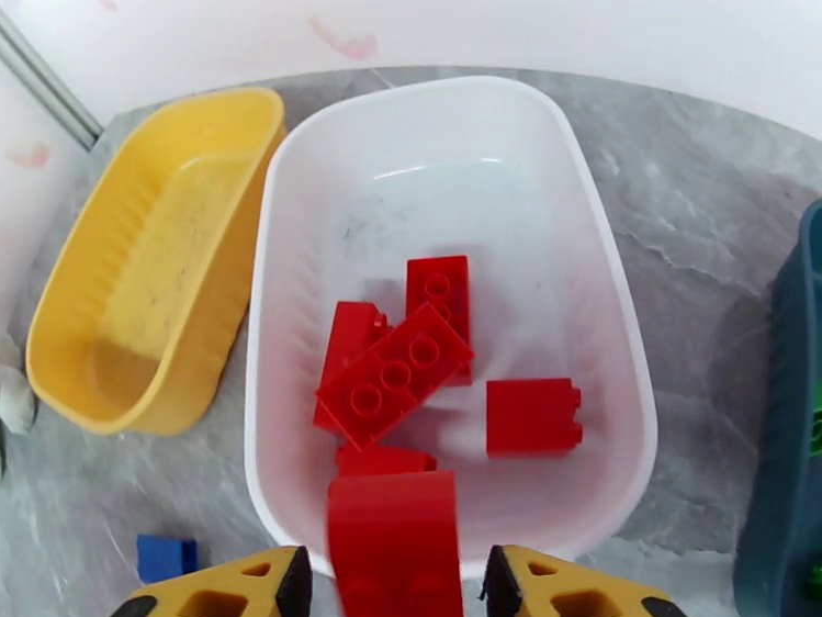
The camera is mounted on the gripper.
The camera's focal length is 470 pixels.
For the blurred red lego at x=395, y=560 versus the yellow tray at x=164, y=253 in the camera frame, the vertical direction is down.
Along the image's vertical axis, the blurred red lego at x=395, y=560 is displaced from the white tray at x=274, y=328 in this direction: down.
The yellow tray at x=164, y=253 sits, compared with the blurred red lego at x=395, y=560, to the left in the photo.
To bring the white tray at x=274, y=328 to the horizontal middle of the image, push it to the right.
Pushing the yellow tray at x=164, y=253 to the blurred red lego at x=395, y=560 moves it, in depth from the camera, closer
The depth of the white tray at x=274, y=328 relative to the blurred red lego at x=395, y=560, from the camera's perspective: farther.
